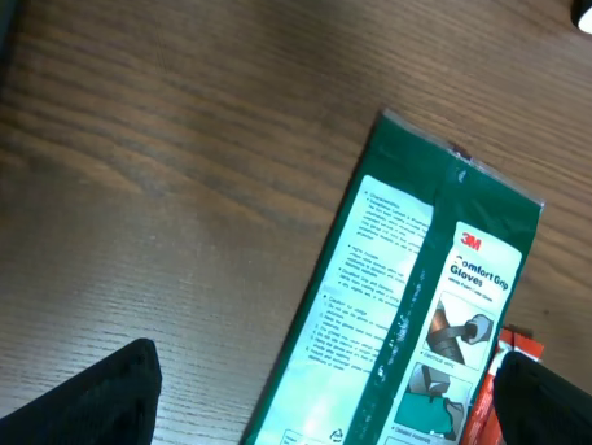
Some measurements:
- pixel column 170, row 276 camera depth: 24.6 cm
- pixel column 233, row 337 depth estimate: 25.2 cm
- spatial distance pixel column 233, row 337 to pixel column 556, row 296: 23.6 cm
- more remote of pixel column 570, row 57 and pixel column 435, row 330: Pixel column 570, row 57
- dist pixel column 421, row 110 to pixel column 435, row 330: 14.6 cm
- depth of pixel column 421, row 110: 28.2 cm
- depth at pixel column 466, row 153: 28.8 cm
